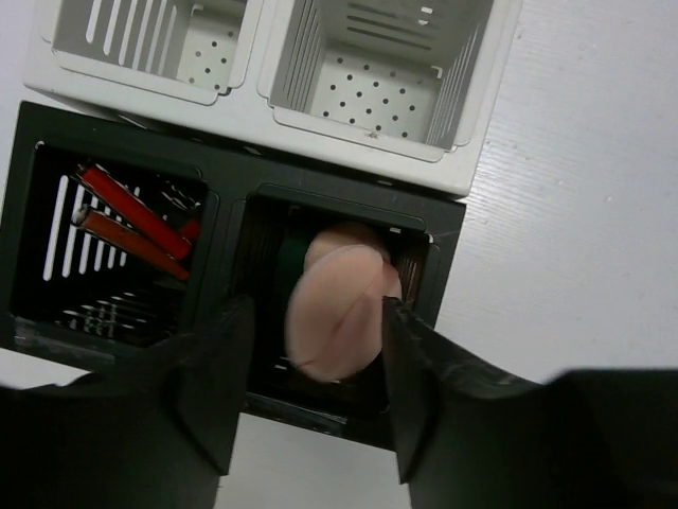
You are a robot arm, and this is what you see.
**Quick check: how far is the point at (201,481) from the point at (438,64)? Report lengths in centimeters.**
24.7 cm

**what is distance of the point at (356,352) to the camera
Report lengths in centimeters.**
19.9 cm

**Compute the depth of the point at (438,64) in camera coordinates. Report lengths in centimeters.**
24.9 cm

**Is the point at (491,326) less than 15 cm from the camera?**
nope

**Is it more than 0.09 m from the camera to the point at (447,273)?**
yep

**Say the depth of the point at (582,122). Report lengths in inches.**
11.0 in

